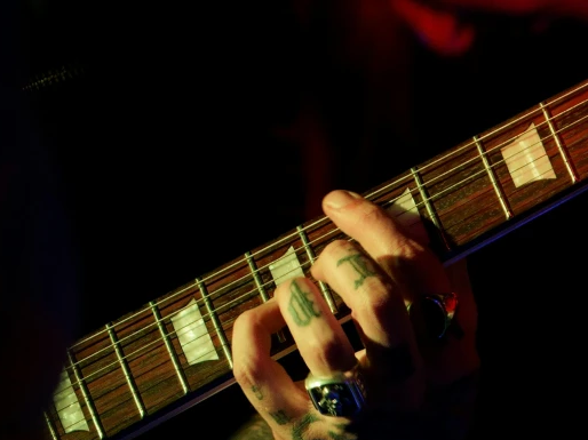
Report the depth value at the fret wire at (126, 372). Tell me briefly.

The depth is 11 inches.

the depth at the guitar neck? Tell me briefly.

About 10 inches.

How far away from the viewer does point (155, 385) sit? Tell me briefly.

I'd estimate 11 inches.

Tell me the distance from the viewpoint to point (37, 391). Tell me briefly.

The camera is 10 inches from point (37, 391).

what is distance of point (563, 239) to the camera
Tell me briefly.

Depth: 15 inches.

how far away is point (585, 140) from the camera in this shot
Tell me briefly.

Depth: 10 inches.

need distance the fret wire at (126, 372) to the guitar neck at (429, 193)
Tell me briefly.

I get 6 inches.

